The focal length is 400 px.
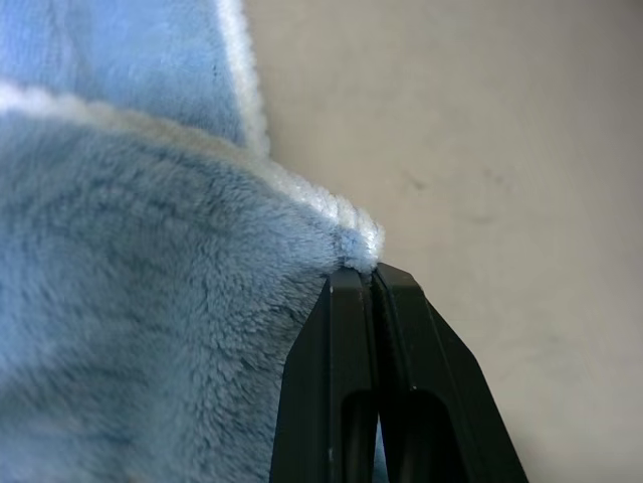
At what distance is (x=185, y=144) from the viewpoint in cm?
9.6

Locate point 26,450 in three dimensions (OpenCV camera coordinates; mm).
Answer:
(-60, 42, 80)

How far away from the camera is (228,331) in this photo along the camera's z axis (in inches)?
3.43

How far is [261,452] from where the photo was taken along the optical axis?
0.271 ft

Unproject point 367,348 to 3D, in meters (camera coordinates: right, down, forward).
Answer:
(0.008, 0.018, 0.066)

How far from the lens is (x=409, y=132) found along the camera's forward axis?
0.133 meters

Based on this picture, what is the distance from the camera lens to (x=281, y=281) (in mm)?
90

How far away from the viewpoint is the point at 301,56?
0.429 ft

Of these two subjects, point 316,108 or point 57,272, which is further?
point 316,108

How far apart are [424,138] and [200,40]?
3.03 inches

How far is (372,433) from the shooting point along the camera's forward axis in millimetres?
63

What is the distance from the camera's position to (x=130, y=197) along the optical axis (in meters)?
0.089

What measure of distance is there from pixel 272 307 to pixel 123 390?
0.122 ft

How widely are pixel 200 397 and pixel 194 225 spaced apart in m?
0.038

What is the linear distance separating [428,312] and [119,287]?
6.6cm

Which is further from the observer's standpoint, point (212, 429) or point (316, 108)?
point (316, 108)

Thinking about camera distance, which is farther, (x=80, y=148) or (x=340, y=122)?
(x=340, y=122)

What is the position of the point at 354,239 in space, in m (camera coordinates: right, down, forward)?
(0.007, -0.001, 0.091)

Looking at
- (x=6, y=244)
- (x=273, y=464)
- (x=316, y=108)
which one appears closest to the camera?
(x=273, y=464)

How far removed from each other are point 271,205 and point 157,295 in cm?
3.3

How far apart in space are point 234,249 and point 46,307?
40mm

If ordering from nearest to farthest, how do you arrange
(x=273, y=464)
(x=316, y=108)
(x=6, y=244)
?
1. (x=273, y=464)
2. (x=6, y=244)
3. (x=316, y=108)

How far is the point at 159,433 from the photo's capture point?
0.276 ft
